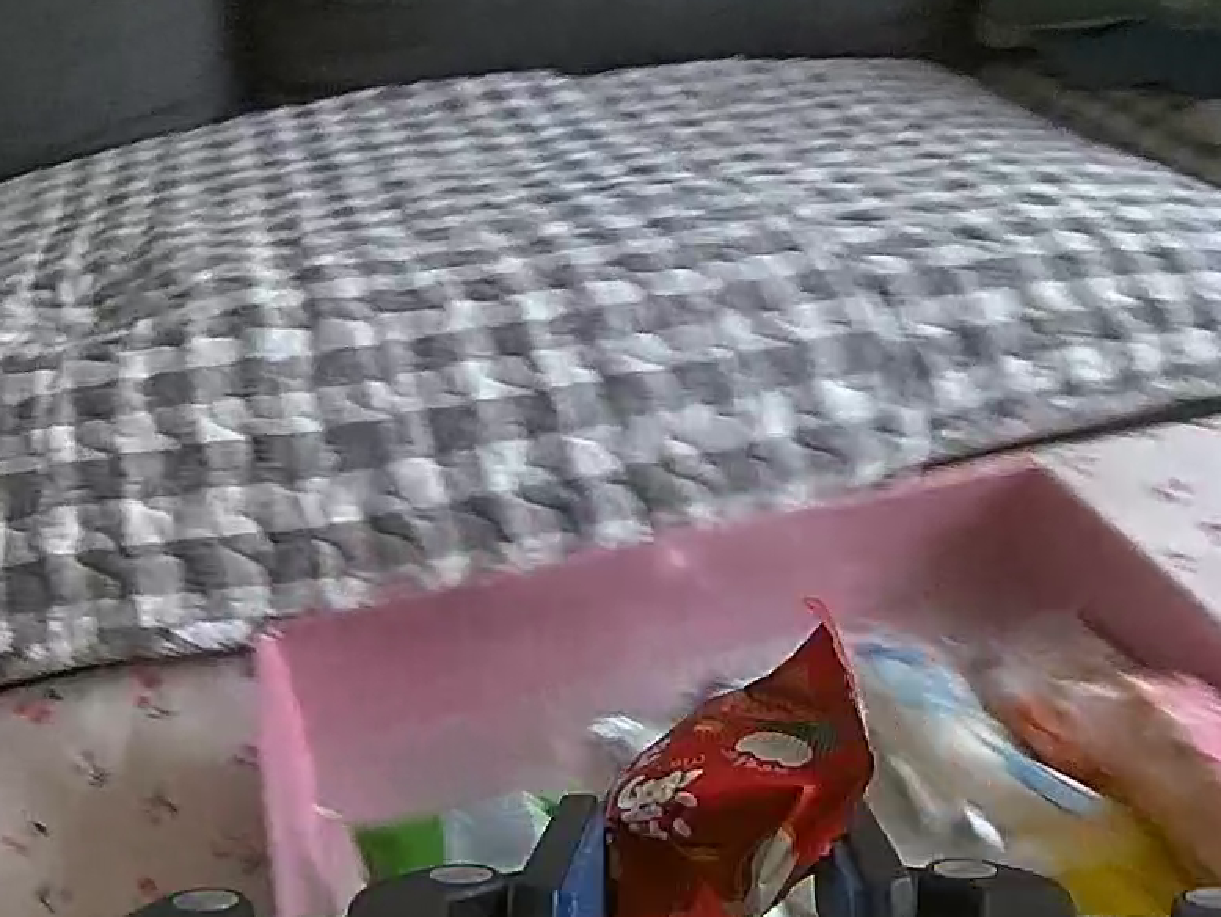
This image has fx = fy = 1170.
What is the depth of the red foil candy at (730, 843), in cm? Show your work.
Physical size ≈ 2.5 cm
Endpoints: (636, 760), (785, 891)
Size in the image = sqrt((785 - 636)^2 + (891 - 760)^2) = 198 px
Depth = focal length * physical size / size in the image = 1170 * 2.5 / 198 = 14.8 cm
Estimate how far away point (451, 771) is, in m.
0.32
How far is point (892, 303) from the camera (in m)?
0.45
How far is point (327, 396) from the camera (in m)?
0.38
